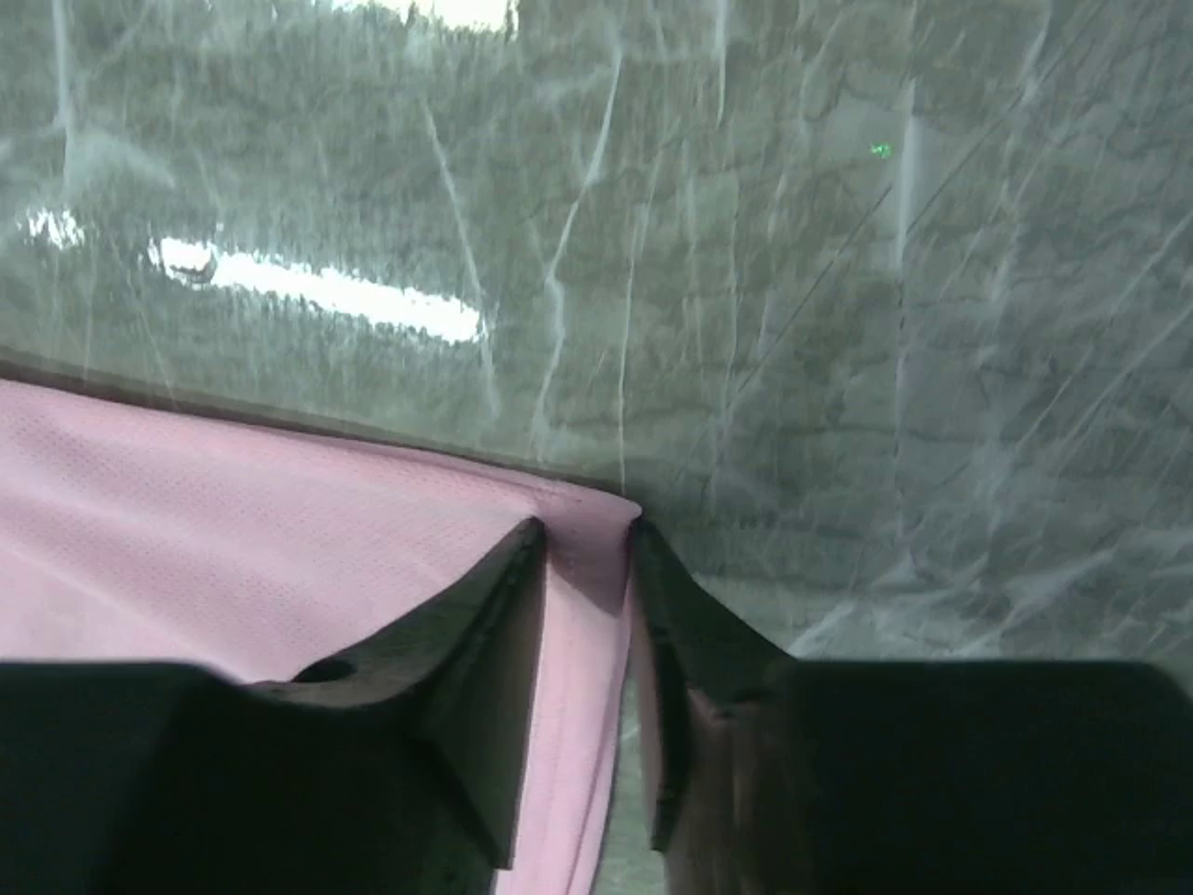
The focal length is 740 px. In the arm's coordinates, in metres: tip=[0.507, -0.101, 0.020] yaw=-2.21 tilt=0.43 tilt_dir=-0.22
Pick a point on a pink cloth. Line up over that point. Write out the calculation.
Pink cloth: pixel (233, 549)
Spot straight below the gripper: (586, 531)
Offset right in the picture: about -0.087 m
Offset up in the picture: about -0.017 m
Picture right, in the arm's axes = (cos(yaw), sin(yaw)) = (cos(-2.21), sin(-2.21)) = (-0.597, -0.803)
Picture up, in the arm's axes = (-sin(yaw), cos(yaw)) = (0.803, -0.597)
Move = offset right * picture right + offset up * picture up = -0.087 * (-0.597, -0.803) + (-0.017) * (0.803, -0.597) = (0.038, 0.080) m
Target = tip + move = (0.507, -0.101) + (0.038, 0.080) = (0.545, -0.021) m
Length of the move = sqrt(0.038^2 + 0.080^2) = 0.089 m
Lined up before moving (within 0.02 m)? 0.089 >= 0.02, so no
